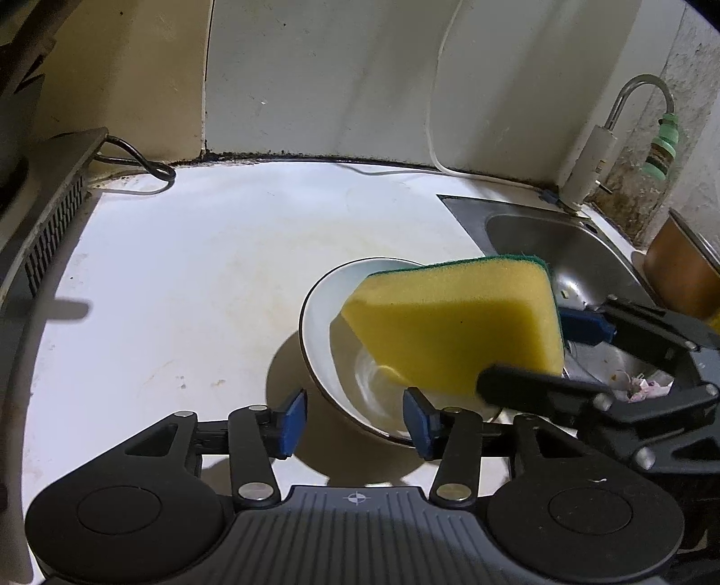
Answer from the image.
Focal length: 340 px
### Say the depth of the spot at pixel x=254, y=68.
Looks like 11.2 in.

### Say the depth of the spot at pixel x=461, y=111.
Looks like 15.6 in.

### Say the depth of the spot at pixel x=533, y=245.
Looks like 20.4 in.

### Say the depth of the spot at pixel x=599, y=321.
Looks like 5.0 in.

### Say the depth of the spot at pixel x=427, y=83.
Looks like 13.8 in.

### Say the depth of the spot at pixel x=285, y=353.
Looks like 8.6 in.

